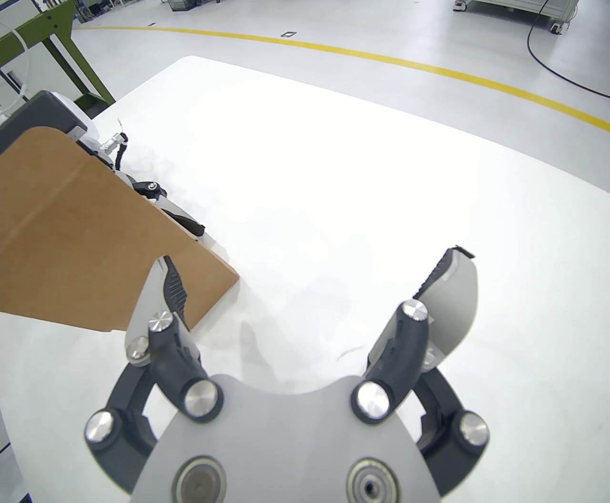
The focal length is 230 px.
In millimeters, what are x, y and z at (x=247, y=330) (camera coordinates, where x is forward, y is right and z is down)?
(214, -43, 81)

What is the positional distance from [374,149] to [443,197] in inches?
4.11

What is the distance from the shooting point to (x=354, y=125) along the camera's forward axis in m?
0.31

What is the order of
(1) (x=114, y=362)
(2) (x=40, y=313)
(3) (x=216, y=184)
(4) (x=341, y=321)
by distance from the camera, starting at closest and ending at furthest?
(2) (x=40, y=313), (4) (x=341, y=321), (1) (x=114, y=362), (3) (x=216, y=184)

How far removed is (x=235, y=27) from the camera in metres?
2.33

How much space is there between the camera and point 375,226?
23.9 centimetres

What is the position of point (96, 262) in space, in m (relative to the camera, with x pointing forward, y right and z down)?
(0.123, -0.108, 0.009)

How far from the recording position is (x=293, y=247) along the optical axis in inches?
9.66

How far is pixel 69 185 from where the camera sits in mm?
97

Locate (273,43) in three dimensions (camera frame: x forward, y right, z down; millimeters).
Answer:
(1970, -171, -1821)

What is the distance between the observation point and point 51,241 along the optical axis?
4.04 inches

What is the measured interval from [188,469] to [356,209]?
0.798ft

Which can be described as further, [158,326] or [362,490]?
[158,326]

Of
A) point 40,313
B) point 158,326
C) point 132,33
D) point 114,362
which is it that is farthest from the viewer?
point 132,33

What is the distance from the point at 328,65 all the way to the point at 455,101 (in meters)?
0.94

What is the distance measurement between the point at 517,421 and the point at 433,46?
91.02 inches

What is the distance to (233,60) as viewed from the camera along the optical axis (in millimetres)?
1915

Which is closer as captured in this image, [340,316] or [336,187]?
[340,316]

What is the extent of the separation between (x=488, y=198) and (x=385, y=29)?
96.57 inches

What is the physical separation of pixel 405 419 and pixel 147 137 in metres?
0.51

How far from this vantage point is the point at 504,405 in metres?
0.15

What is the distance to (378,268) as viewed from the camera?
0.718ft

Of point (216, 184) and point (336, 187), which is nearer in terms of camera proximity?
point (336, 187)
